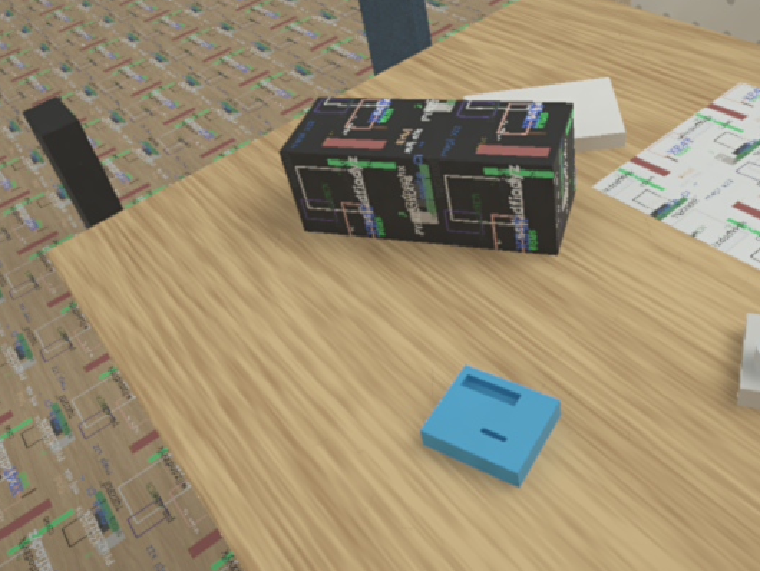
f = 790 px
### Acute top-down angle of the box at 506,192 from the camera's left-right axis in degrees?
Approximately 20 deg

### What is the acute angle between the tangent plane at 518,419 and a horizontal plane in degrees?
Approximately 0 deg

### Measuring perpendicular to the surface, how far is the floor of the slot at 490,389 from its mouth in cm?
Approximately 0.8 cm

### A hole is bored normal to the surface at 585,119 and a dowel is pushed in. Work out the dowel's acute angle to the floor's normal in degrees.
Approximately 0 deg

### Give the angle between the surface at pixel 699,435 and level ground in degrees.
Approximately 0 deg

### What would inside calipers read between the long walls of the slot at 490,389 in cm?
Approximately 1.0 cm

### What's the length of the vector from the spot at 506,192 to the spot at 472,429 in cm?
Approximately 19.2 cm

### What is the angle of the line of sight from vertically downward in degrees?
Approximately 47 deg

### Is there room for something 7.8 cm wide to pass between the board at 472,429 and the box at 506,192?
Yes

